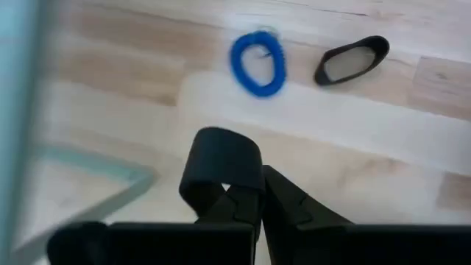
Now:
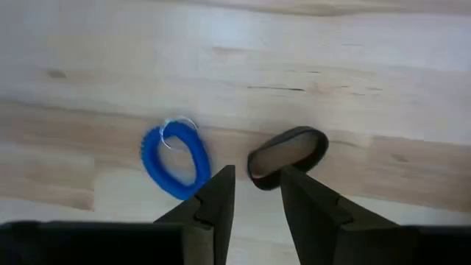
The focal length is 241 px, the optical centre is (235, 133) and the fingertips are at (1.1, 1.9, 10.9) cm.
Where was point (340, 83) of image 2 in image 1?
[398, 11]
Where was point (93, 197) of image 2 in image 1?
[178, 94]
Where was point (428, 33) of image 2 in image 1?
out of view
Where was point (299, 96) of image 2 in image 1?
[362, 20]
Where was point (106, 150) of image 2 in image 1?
[197, 54]
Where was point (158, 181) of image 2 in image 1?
[240, 78]
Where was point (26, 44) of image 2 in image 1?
out of view
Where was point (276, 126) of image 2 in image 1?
[342, 42]
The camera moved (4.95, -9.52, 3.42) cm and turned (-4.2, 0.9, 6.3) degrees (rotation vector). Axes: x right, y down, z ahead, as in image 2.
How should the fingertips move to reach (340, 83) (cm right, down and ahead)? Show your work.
Match in image 1: (398, 11)
Lens distortion: small
With the camera's turn undone = (398, 11) rotated by (4.2, -0.9, -6.3) degrees = (384, -29)
Shift in y = -29 - 83 = -112 px
Pixels from centre = -29 - 133 = -162 px
Depth = (focal length * move down - pixels from centre * move ahead) / shift = (241 * (-9.52) - (-162) * 3.42) / (-112) = (-2294.32 - (-554.04)) / (-112) = -1740.28 / (-112) = 15.5 cm
Right of the camera = (x - centre x) * depth / focal length = (340 - 235) * 15.5 / 241 = 6.8 cm
Down from the camera = (y - centre y) * depth / focal length = (83 - 133) * 15.5 / 241 = -3.2 cm
From the fingertips = (right, down, depth) - fingertips = (6.8, -3.2, 15.5) - (1.1, 1.9, 10.9) = (5.7, -5.1, 4.6) cm
Between the fingers? no
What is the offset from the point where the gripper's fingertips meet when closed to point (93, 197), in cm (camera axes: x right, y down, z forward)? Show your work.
Match in image 1: (178, 94)
Lens distortion: small
With the camera's turn undone = (178, 94) rotated by (4.2, -0.9, -6.3) degrees = (168, 82)
Shift in y = 82 - 197 = -115 px
Pixels from centre = 82 - 133 = -51 px
Depth = (focal length * move down - pixels from centre * move ahead) / shift = (241 * (-9.52) - (-51) * 3.42) / (-115) = (-2294.32 - (-174.42)) / (-115) = -2119.9 / (-115) = 18.4 cm
Right of the camera: about -11.0 cm
Down from the camera: about 5.0 cm
From the fingertips = (right, down, depth) - fingertips = (-11.0, 5.0, 18.4) - (1.1, 1.9, 10.9) = (-12.1, 3.1, 7.5) cm
Between the fingers? no
